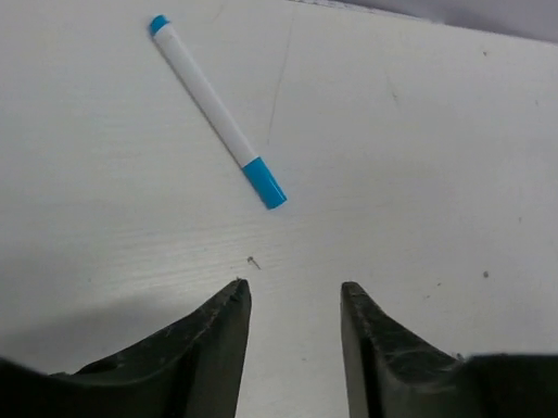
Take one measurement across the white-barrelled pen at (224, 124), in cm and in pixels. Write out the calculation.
Real size ≈ 12.5 cm
Edge pixels: (152, 18), (279, 205)
Size in pixels = √((279 - 152)² + (205 - 18)²) = 226 px
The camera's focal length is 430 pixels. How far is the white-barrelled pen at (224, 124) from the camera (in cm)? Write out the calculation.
Distance from the camera = focal length · real size / size in pixels = 430 · 12.5 / 226 = 23.8 cm
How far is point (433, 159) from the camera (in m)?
0.339
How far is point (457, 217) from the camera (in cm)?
34.5
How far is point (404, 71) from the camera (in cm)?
33.6
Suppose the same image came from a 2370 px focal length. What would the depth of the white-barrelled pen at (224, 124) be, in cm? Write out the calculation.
Distance from the camera = focal length · real size / size in pixels = 2370 · 12.5 / 226 = 131.1 cm
